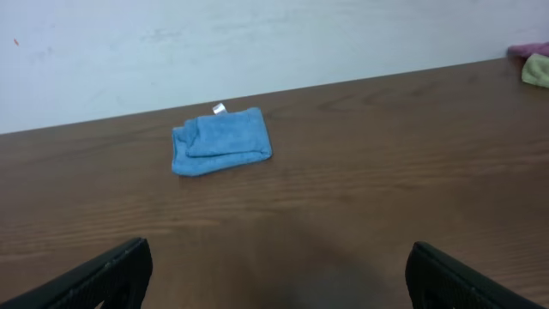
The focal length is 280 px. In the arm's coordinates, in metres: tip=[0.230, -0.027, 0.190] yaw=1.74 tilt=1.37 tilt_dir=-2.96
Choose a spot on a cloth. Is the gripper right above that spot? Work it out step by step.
Cloth: pixel (221, 142)
Going straight down, the gripper lands: below the image
Offset right in the image ≈ -0.105 m
Offset up in the image ≈ 0.318 m
Image right, in the arm's axes = (cos(yaw), sin(yaw)) = (cos(1.74), sin(1.74)) = (-0.168, 0.986)
Image up, in the arm's axes = (-sin(yaw), cos(yaw)) = (-0.986, -0.168)
Move = offset right · image right + offset up · image up = -0.105 · (-0.168, 0.986) + 0.318 · (-0.986, -0.168) = (-0.296, -0.157) m
Goal = tip + move = (0.230, -0.027) + (-0.296, -0.157) = (-0.066, -0.184) m
Distance to move = √((-0.296)² + (-0.157)²) = 0.335 m
Lined up (within 0.02 m)? 0.335 ≥ 0.02, so no
